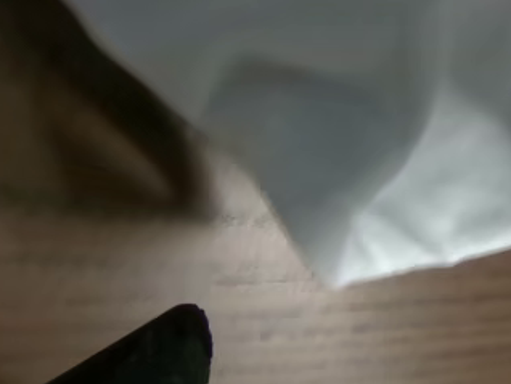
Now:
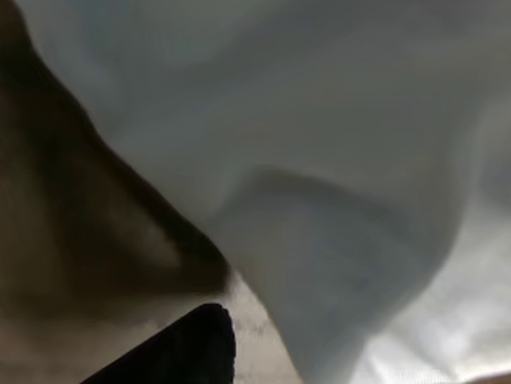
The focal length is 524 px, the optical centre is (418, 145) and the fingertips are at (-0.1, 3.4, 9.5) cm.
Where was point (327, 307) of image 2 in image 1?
[314, 187]
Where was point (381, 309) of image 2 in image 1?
[366, 188]
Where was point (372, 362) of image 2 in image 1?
[363, 241]
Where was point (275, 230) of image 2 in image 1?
[260, 119]
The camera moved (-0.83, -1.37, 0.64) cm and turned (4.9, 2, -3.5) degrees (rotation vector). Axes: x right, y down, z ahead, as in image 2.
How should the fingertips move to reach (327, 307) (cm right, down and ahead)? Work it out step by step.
Match in image 1: (314, 187)
Lens distortion: small
Without the rotation = (314, 187) rotated by (-4.9, -2, 3.5) degrees = (290, 226)
Parallax in y = 226 - 307 = -81 px
Pixels from centre = 226 - 145 = 81 px
Depth = (focal length * move down - pixels from centre * move ahead) / parallax = (524 * (-1.37) - 81 * 0.64) / (-81) = (-717.88 - 51.84) / (-81) = -769.72 / (-81) = 9.5 cm
Right of the camera = (x - centre x) * depth / focal length = (327 - 418) * 9.5 / 524 = -1.6 cm
Down from the camera = (y - centre y) * depth / focal length = (307 - 145) * 9.5 / 524 = 2.9 cm
From the fingertips = (right, down, depth) - fingertips = (-1.6, 2.9, 9.5) - (-0.1, 3.4, 9.5) = (-1.5, -0.5, 0.0) cm
Between the fingers? yes
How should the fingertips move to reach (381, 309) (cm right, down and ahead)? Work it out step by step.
Match in image 1: (366, 188)
Lens distortion: small
Without the rotation = (366, 188) rotated by (-4.9, -2, 3.5) degrees = (343, 230)
Parallax in y = 230 - 309 = -79 px
Pixels from centre = 230 - 145 = 85 px
Depth = (focal length * move down - pixels from centre * move ahead) / parallax = (524 * (-1.37) - 85 * 0.64) / (-79) = (-717.88 - 54.4) / (-79) = -772.28 / (-79) = 9.8 cm
Right of the camera = (x - centre x) * depth / focal length = (381 - 418) * 9.8 / 524 = -0.7 cm
Down from the camera = (y - centre y) * depth / focal length = (309 - 145) * 9.8 / 524 = 3.1 cm
From the fingertips = (right, down, depth) - fingertips = (-0.7, 3.1, 9.8) - (-0.1, 3.4, 9.5) = (-0.6, -0.3, 0.3) cm
Between the fingers? yes
